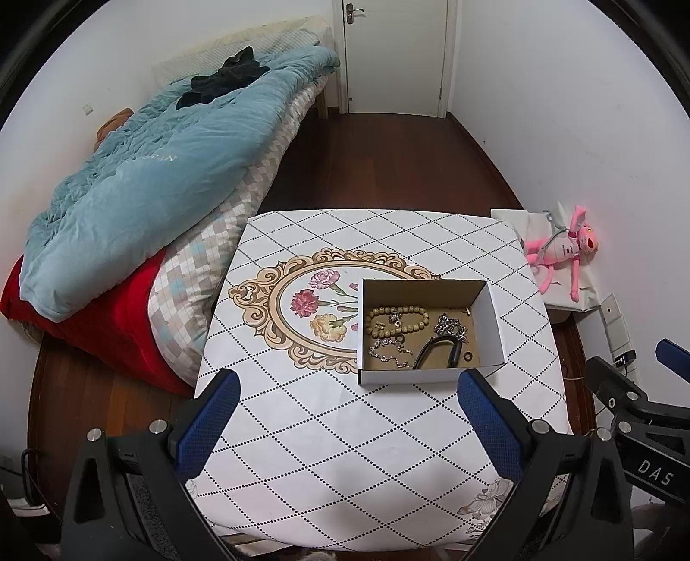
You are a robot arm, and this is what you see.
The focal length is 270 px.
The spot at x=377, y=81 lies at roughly 165.0 centimetres from the camera.
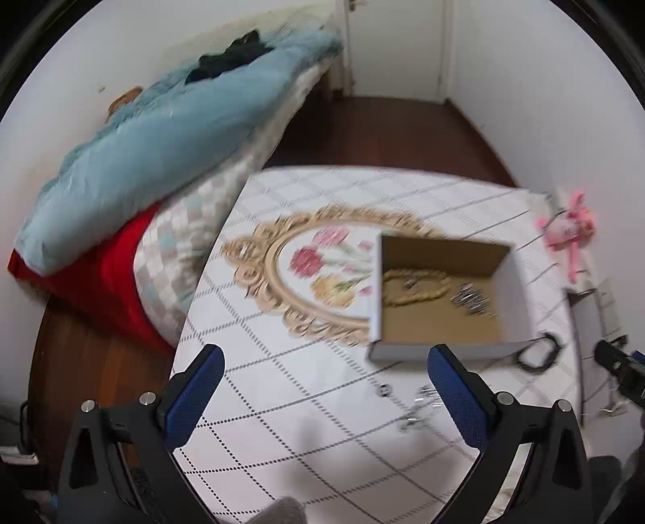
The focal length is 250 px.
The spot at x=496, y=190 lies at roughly 38.8 centimetres from the camera.
